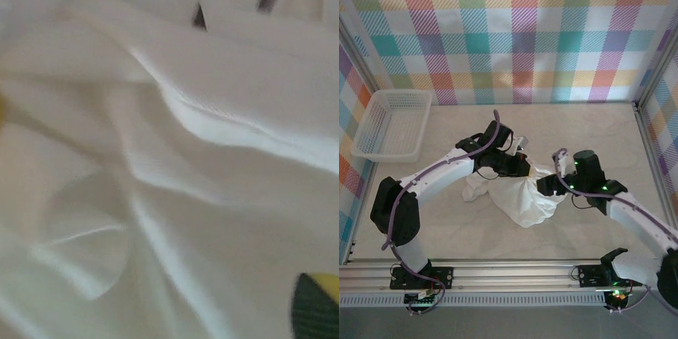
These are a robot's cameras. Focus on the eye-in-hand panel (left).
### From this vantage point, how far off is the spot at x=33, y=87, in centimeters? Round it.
10 cm

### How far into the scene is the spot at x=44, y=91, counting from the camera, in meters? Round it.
0.10 m

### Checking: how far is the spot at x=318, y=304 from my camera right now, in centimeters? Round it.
9 cm

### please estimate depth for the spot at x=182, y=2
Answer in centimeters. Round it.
29 cm

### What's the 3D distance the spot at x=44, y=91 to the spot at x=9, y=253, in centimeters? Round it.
4 cm

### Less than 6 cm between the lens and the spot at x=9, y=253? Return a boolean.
false

